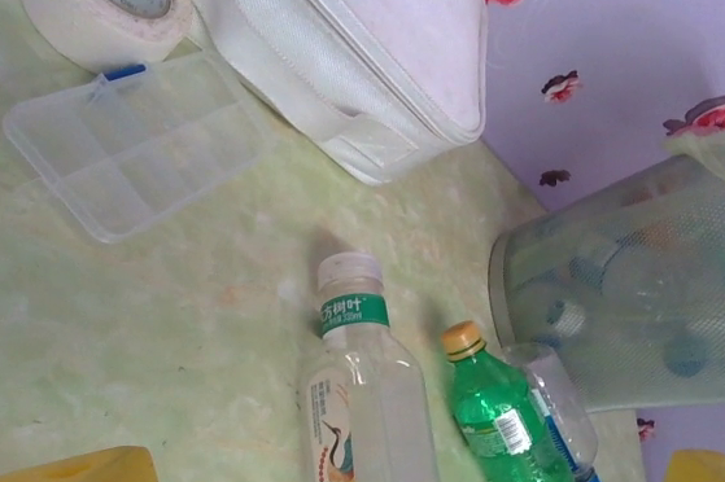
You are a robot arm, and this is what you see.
Suppose the bottle near <527, 474> and the tape roll switched positions. On which side of the bottle near <527, 474> would the tape roll then be, right or left? right
Would an on-camera flash light the bottle near <527, 474> more strongly than the tape roll? no
To slide the bottle near <527, 474> away from the tape roll, which way do I push it, right or left, from the camera's view? right
False or true: the orange cap near <463, 341> is not smaller than the bottle near <527, 474> in real life? false
If a slot were just wide enough for the bottle near <527, 474> to pass through, could the orange cap near <463, 341> pass through it too? yes
